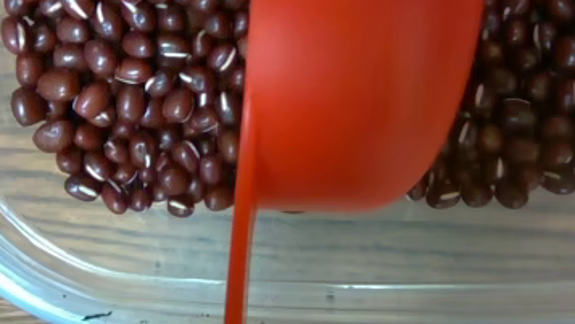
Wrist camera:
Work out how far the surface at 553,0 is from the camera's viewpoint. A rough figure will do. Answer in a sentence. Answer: The image puts the surface at 553,0 at a depth of 11 centimeters.
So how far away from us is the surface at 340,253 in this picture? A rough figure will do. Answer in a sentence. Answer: From where the picture was taken, the surface at 340,253 is about 17 centimeters away.
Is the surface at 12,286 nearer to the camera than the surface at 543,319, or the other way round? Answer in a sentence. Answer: Between the surface at 12,286 and the surface at 543,319, the nearer to the camera turns out to be the surface at 12,286.
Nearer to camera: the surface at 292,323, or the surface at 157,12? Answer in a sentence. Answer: Out of the surface at 292,323 and the surface at 157,12, closest to the camera is the surface at 157,12.
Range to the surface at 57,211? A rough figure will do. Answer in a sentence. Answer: Seen from the camera, the surface at 57,211 lies at a depth of 17 centimeters.
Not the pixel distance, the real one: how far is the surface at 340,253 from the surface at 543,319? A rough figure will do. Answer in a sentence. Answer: The surface at 543,319 lies at a distance from the surface at 340,253 of about 7 centimeters.
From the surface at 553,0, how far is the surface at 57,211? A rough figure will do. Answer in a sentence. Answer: distance from the surface at 553,0 to the surface at 57,211 is roughly 15 centimeters
